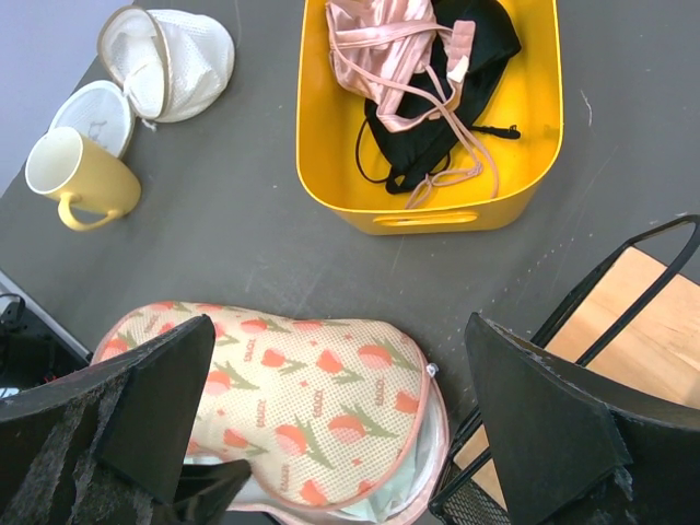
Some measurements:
sideways offset the pink strappy garment at (x=383, y=38) vs gripper
Answer:
Looks like 3.7 centimetres right.
How far is the black garment at (x=417, y=150) laterally from where the fingertips are?
Answer:
7.2 centimetres right to line up with the black garment at (x=417, y=150).
Would lining up on the laundry bag at (x=331, y=407) mean heading right? Return a boolean.
Answer:
false
how far away is the pink strappy garment at (x=383, y=38) from the camera in this shot
Answer:
40.3 centimetres or so.
What's the approach distance from the fingertips to the laundry bag at (x=331, y=407)?
Answer:
Roughly 6.4 centimetres ahead of the tips.
